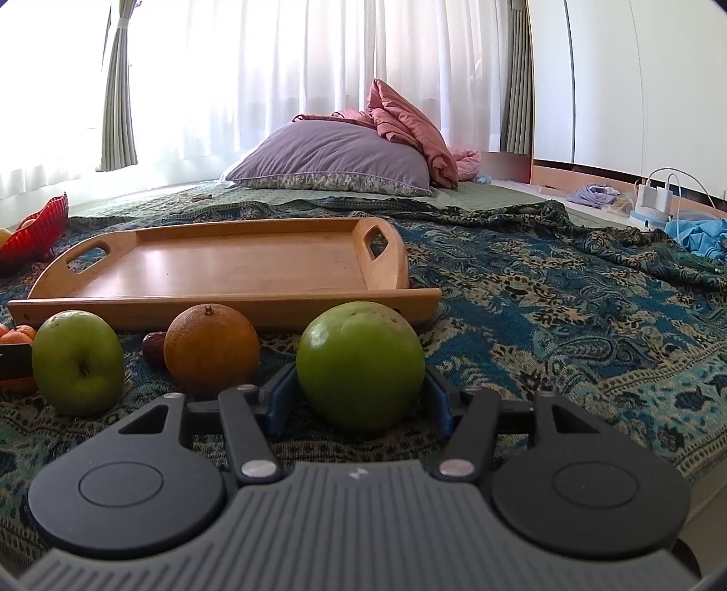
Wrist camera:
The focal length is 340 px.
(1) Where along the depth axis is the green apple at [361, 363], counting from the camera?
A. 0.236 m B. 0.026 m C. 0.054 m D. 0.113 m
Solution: D
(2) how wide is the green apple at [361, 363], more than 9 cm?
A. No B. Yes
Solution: A
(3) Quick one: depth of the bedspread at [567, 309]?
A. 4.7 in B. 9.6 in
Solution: B
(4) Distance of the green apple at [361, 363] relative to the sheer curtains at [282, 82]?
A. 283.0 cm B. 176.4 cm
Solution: B
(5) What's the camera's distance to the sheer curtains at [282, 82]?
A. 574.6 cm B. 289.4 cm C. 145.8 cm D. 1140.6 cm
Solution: C
